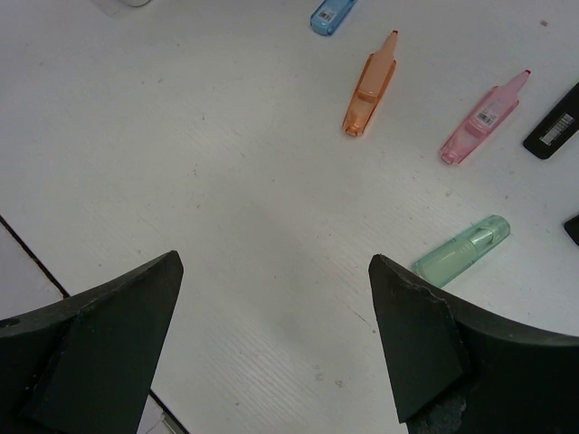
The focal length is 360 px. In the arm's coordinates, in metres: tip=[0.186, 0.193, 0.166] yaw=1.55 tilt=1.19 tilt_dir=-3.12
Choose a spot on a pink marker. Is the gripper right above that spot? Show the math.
Pink marker: pixel (498, 104)
Where the gripper would land: (302, 295)
Error right in the picture ≈ 0.172 m
Error up in the picture ≈ 0.159 m
Picture right, in the arm's axes = (cos(yaw), sin(yaw)) = (cos(1.55), sin(1.55)) = (0.021, 1.000)
Picture up, in the arm's axes = (-sin(yaw), cos(yaw)) = (-1.000, 0.021)
Move = error right × picture right + error up × picture up = 0.172 × (0.021, 1.000) + 0.159 × (-1.000, 0.021) = (-0.155, 0.175) m
Target = tip + move = (0.186, 0.193) + (-0.155, 0.175) = (0.031, 0.368) m
Distance to move = √((-0.155)² + 0.175²) = 0.234 m
Lined up (within 0.02 m)? 0.234 ≥ 0.02, so no
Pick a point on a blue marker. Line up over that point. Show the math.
Blue marker: pixel (322, 17)
Where the gripper would land: (302, 295)
Error right in the picture ≈ 0.023 m
Error up in the picture ≈ 0.263 m
Picture right, in the arm's axes = (cos(yaw), sin(yaw)) = (cos(1.55), sin(1.55)) = (0.021, 1.000)
Picture up, in the arm's axes = (-sin(yaw), cos(yaw)) = (-1.000, 0.021)
Move = error right × picture right + error up × picture up = 0.023 × (0.021, 1.000) + 0.263 × (-1.000, 0.021) = (-0.263, 0.029) m
Target = tip + move = (0.186, 0.193) + (-0.263, 0.029) = (-0.077, 0.222) m
Distance to move = √((-0.263)² + 0.029²) = 0.265 m
Lined up before moving (within 0.02 m)? 0.265 ≥ 0.02, so no
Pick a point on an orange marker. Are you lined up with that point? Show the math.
Orange marker: pixel (381, 65)
Where the gripper would land: (302, 295)
Error right in the picture ≈ 0.076 m
Error up in the picture ≈ 0.206 m
Picture right, in the arm's axes = (cos(yaw), sin(yaw)) = (cos(1.55), sin(1.55)) = (0.021, 1.000)
Picture up, in the arm's axes = (-sin(yaw), cos(yaw)) = (-1.000, 0.021)
Move = error right × picture right + error up × picture up = 0.076 × (0.021, 1.000) + 0.206 × (-1.000, 0.021) = (-0.204, 0.080) m
Target = tip + move = (0.186, 0.193) + (-0.204, 0.080) = (-0.018, 0.273) m
Distance to move = √((-0.204)² + 0.080²) = 0.219 m
Lined up (within 0.02 m)? 0.219 ≥ 0.02, so no
